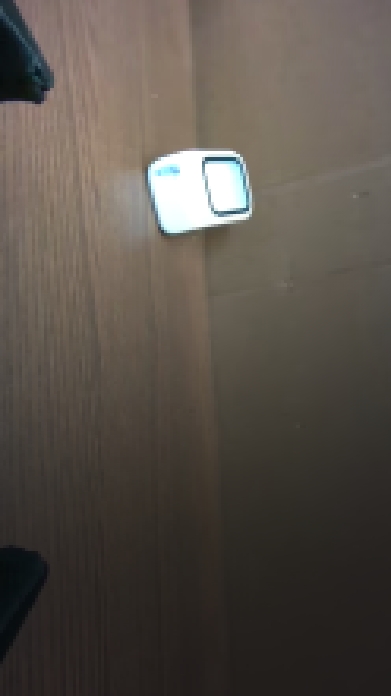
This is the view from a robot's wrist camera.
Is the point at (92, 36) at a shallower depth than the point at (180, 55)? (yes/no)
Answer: Yes.
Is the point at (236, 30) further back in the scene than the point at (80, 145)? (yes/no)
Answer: Yes.
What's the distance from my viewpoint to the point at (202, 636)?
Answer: About 51.1 cm.
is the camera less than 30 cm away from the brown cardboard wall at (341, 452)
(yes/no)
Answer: No.
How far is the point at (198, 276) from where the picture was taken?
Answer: About 62.8 cm.
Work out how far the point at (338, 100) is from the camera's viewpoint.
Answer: About 61.5 cm.
